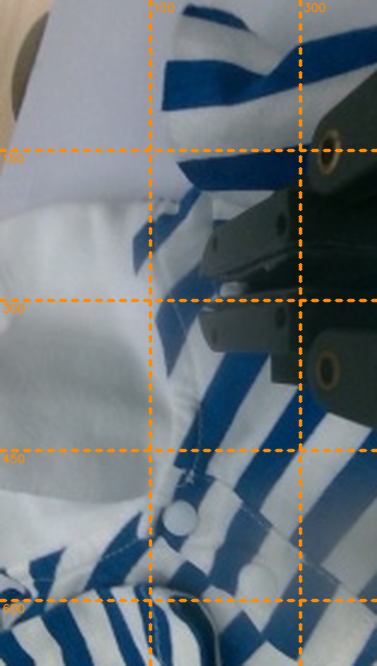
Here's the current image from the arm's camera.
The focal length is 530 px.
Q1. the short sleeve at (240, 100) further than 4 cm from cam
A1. Yep

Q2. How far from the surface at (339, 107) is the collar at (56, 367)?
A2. 8.9 cm

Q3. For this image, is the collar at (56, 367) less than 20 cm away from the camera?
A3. Yep

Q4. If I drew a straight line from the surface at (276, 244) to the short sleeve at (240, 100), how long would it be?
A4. 3.3 cm

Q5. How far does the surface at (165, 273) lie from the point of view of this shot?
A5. 12.1 cm

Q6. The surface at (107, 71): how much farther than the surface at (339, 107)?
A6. 8.9 cm

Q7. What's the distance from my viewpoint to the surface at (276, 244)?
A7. 7.3 cm

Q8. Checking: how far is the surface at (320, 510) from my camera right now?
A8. 11.4 cm

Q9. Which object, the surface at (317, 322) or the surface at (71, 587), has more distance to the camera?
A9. The surface at (71, 587)

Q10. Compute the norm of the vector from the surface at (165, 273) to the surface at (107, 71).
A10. 7.2 cm

